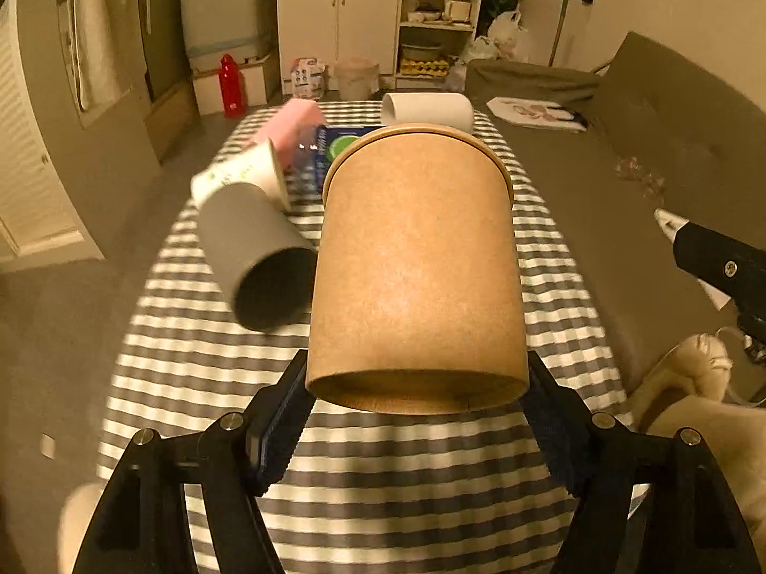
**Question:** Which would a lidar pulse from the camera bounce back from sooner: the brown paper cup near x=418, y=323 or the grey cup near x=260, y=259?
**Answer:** the brown paper cup

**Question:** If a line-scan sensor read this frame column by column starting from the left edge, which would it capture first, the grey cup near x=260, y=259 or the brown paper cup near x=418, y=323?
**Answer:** the grey cup

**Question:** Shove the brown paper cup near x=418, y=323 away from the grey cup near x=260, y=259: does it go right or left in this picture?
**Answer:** right

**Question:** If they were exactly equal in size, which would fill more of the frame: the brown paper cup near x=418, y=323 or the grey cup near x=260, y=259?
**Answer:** the brown paper cup

